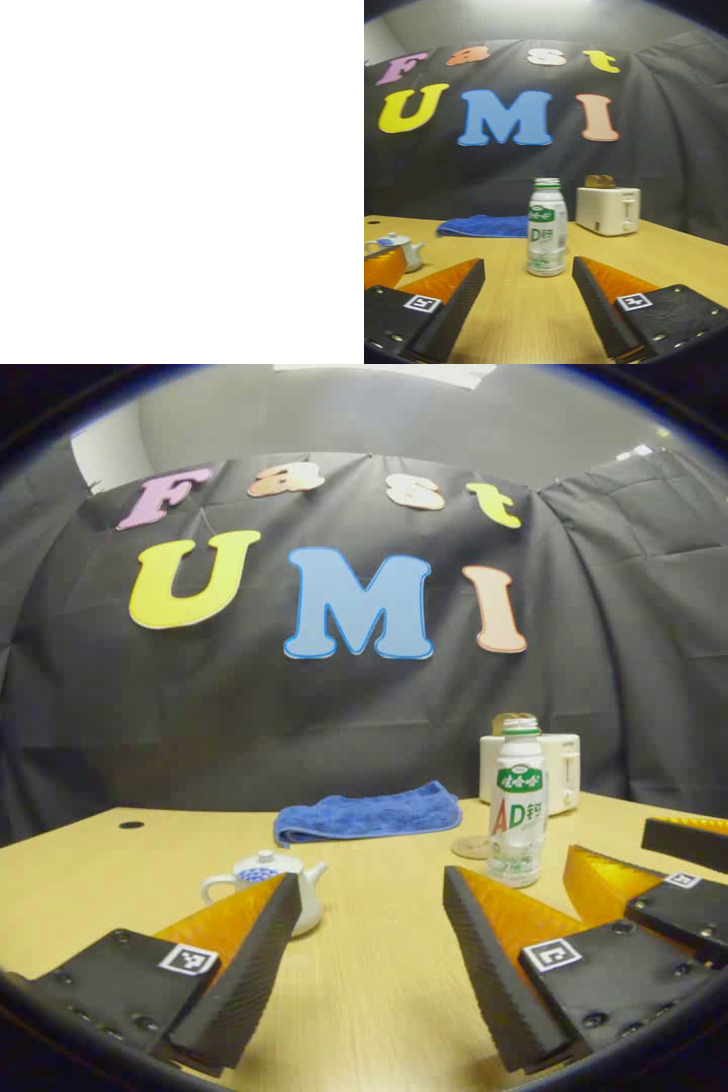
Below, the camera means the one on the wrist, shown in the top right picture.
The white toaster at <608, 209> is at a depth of 52 cm.
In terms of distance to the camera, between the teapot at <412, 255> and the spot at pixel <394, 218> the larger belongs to the spot at pixel <394, 218>.
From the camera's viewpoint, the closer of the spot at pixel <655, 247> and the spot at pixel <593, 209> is the spot at pixel <655, 247>.
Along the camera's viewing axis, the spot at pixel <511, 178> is 70 cm out.
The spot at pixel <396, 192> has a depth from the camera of 62 cm.
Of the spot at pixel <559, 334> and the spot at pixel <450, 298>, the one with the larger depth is the spot at pixel <559, 334>.
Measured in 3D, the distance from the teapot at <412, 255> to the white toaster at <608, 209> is 50 cm.
